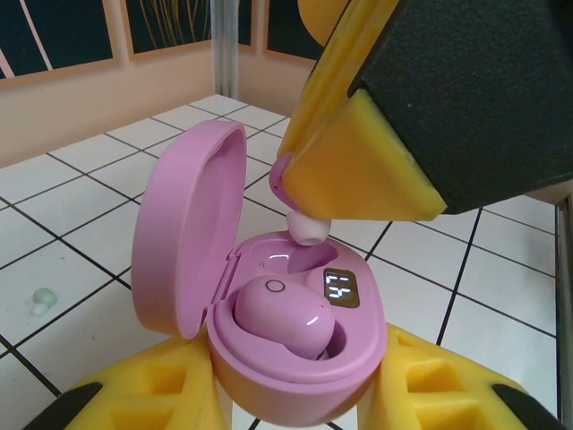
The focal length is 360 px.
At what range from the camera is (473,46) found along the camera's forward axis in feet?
0.198

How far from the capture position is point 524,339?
1.121 ft

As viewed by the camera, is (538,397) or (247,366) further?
(538,397)

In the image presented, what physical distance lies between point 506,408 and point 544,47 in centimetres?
6.0

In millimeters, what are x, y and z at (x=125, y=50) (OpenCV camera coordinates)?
(-277, -290, 612)

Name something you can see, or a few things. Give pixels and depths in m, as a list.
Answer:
- pink charging case [291, 383]: 0.063 m
- mint bud [41, 299]: 0.321 m

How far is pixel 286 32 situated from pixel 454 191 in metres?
0.748

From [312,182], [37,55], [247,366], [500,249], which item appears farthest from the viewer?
[37,55]

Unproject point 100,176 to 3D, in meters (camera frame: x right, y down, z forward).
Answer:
(-0.265, -0.059, 0.507)

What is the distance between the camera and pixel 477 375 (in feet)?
0.212

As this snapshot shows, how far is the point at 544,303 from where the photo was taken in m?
0.383

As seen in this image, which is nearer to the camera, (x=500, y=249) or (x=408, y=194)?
(x=408, y=194)

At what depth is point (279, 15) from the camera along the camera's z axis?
712 mm

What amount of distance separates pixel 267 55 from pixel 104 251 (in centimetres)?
56.8

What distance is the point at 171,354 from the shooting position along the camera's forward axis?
72 mm

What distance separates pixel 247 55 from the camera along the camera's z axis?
795 millimetres

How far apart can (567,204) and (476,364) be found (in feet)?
2.186

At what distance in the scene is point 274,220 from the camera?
0.460m
